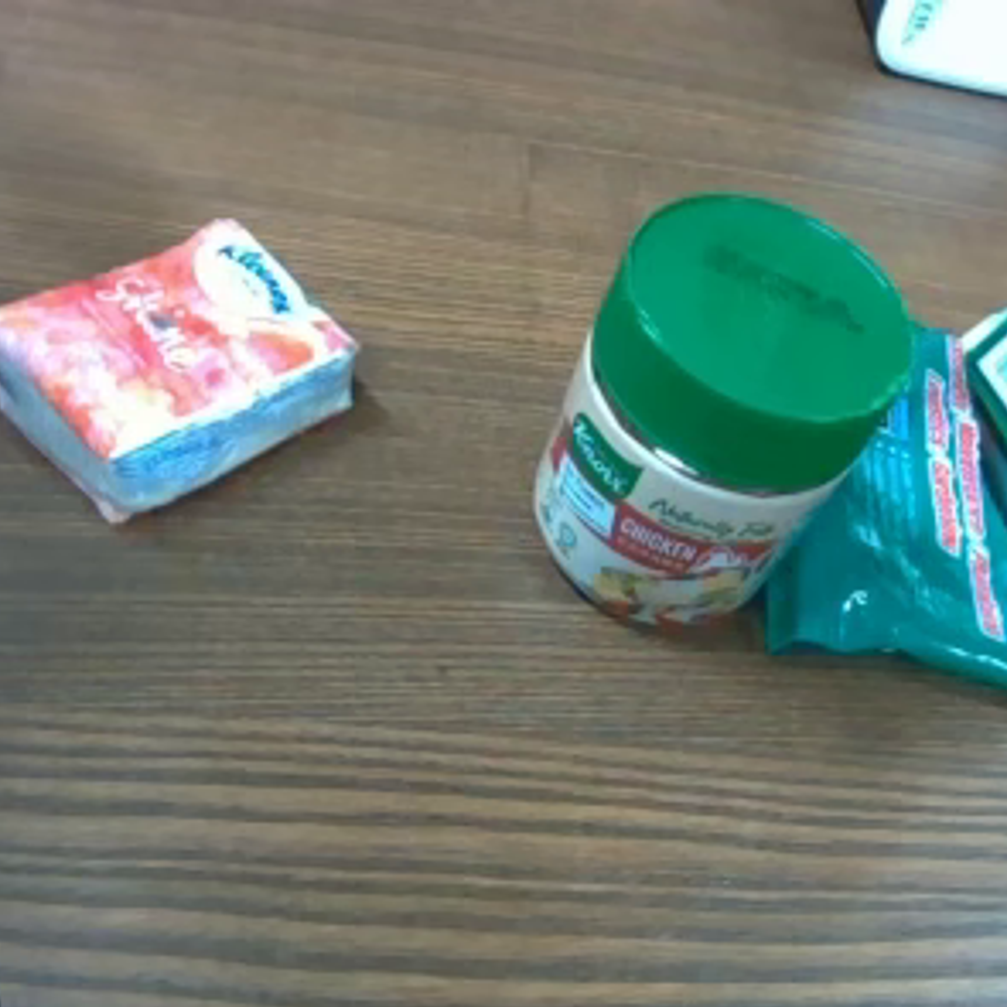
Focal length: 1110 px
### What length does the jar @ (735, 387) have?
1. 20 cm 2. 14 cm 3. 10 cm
3. 10 cm

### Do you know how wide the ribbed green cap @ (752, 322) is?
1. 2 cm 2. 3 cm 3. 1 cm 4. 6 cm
4. 6 cm

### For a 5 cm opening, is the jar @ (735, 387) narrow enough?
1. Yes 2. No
2. No

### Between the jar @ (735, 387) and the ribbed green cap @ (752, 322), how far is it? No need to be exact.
2 cm

